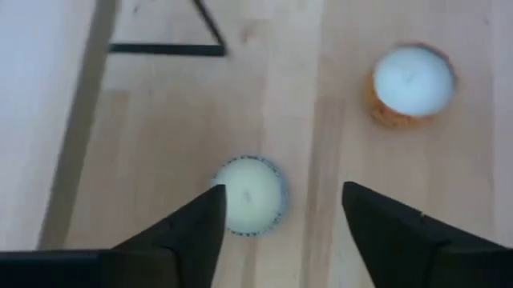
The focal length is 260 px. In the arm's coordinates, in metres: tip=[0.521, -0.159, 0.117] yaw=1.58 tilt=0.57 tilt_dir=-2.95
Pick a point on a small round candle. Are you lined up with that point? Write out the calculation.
Small round candle: at (248, 196)
Where the gripper would land: (286, 196)
Error right in the picture ≈ -0.028 m
Error up in the picture ≈ 0.000 m
Picture right, in the arm's axes = (cos(yaw), sin(yaw)) = (cos(1.58), sin(1.58)) = (-0.009, 1.000)
Picture up, in the arm's axes = (-sin(yaw), cos(yaw)) = (-1.000, -0.009)
Move = error right × picture right + error up × picture up = -0.028 × (-0.009, 1.000) + 0.000 × (-1.000, -0.009) = (0.000, -0.028) m
Target = tip + move = (0.521, -0.159) + (0.000, -0.028) = (0.521, -0.187) m
Length of the move = √(0.000² + (-0.028)²) = 0.028 m
Lined up (within 0.02 m)? 0.028 ≥ 0.02, so no
